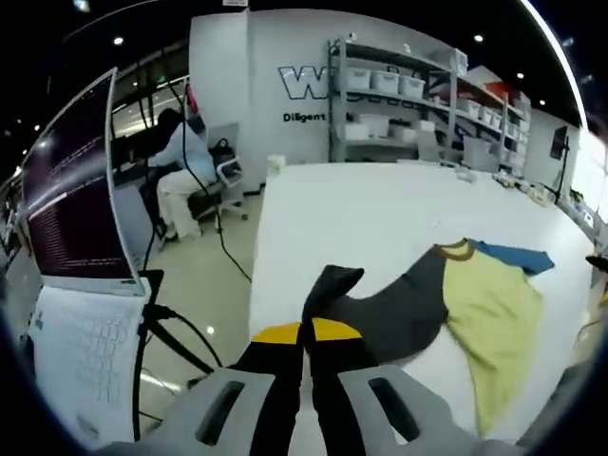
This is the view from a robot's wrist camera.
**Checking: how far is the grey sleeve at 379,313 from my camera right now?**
0.28 m

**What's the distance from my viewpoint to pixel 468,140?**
1.72 m

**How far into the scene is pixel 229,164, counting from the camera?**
1.65 m

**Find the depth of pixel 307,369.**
0.21 m

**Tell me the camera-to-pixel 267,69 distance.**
1.84 m

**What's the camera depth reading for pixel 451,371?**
0.18 m

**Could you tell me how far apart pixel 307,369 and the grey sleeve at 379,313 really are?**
0.14 m

